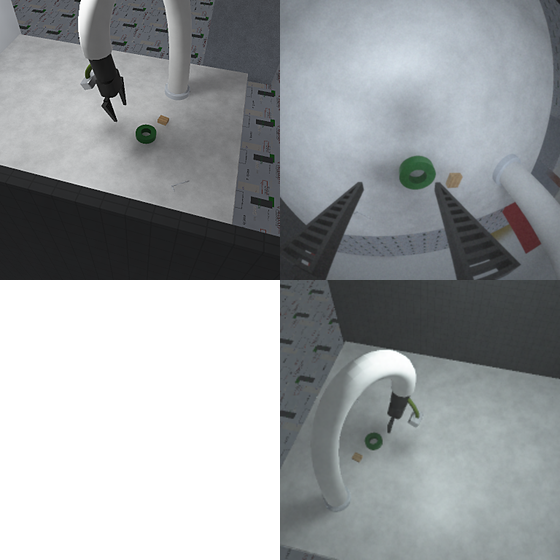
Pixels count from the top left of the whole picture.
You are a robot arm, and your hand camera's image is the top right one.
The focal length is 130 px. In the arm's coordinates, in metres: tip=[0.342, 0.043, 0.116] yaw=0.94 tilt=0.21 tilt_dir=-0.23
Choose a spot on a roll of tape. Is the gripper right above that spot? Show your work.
Roll of tape: pixel (413, 165)
Where the gripper would land: (397, 136)
Gap right in the image ≈ 0.025 m
Gap up in the image ≈ -0.044 m
Image right, in the arm's axes = (cos(yaw), sin(yaw)) = (cos(0.94), sin(0.94)) = (0.590, 0.808)
Image up, in the arm's axes = (-sin(yaw), cos(yaw)) = (-0.808, 0.590)
Move = gap right × image right + gap up × image up = 0.025 × (0.590, 0.808) + (-0.044) × (-0.808, 0.590) = (0.050, -0.006) m
New position = tip + move = (0.342, 0.043) + (0.050, -0.006) = (0.392, 0.037) m
Length of the move = √(0.050² + (-0.006)²) = 0.050 m
Lined up (within 0.02 m)? 0.050 ≥ 0.02, so no
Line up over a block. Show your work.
Block: pixel (453, 180)
Where the gripper would land: (397, 136)
Gap right in the image ≈ 0.105 m
Gap up in the image ≈ -0.093 m
Image right, in the arm's axes = (cos(yaw), sin(yaw)) = (cos(0.94), sin(0.94)) = (0.590, 0.808)
Image up, in the arm's axes = (-sin(yaw), cos(yaw)) = (-0.808, 0.590)
Move = gap right × image right + gap up × image up = 0.105 × (0.590, 0.808) + (-0.093) × (-0.808, 0.590) = (0.137, 0.030) m
New position = tip + move = (0.342, 0.043) + (0.137, 0.030) = (0.479, 0.073) m
Length of the move = √(0.137² + 0.030²) = 0.140 m
Lined up to begin with (within 0.02 m)? 0.140 ≥ 0.02, so no
